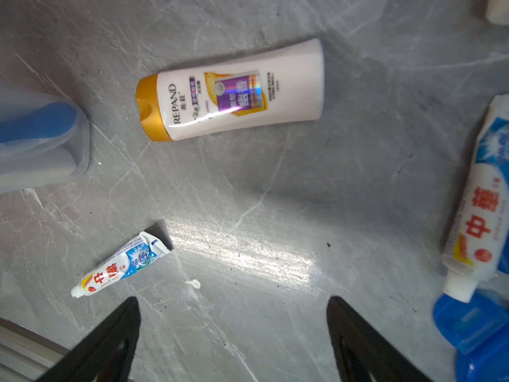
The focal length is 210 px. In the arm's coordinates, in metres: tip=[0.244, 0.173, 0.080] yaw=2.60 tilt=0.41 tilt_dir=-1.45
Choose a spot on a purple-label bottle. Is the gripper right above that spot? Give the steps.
Purple-label bottle: at (232, 89)
Going straight down, the gripper lands at: (259, 244)
Offset right in the image ≈ -0.013 m
Offset up in the image ≈ 0.097 m
Image right, in the arm's axes = (cos(yaw), sin(yaw)) = (cos(2.60), sin(2.60)) = (-0.857, 0.516)
Image up, in the arm's axes = (-sin(yaw), cos(yaw)) = (-0.516, -0.857)
Move = offset right × image right + offset up × image up = -0.013 × (-0.857, 0.516) + 0.097 × (-0.516, -0.857) = (-0.039, -0.090) m
New position = tip + move = (0.244, 0.173) + (-0.039, -0.090) = (0.205, 0.083) m
Length of the move = √((-0.039)² + (-0.090)²) = 0.098 m
Lined up (within 0.02 m)? 0.098 ≥ 0.02, so no
